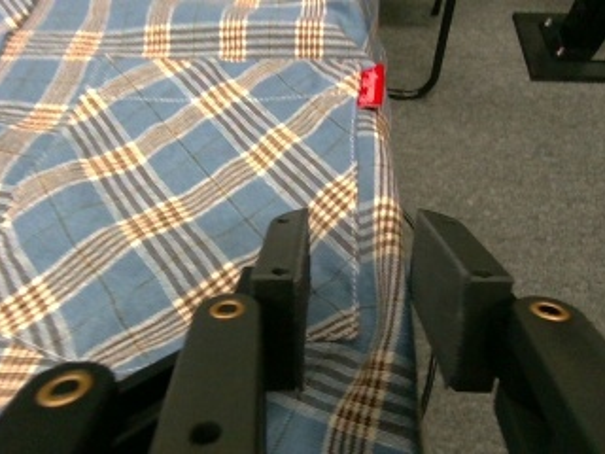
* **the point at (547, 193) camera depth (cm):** 91
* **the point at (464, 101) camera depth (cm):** 108
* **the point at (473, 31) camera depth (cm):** 123
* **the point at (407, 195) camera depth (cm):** 93
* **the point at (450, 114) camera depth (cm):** 106
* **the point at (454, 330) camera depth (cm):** 8
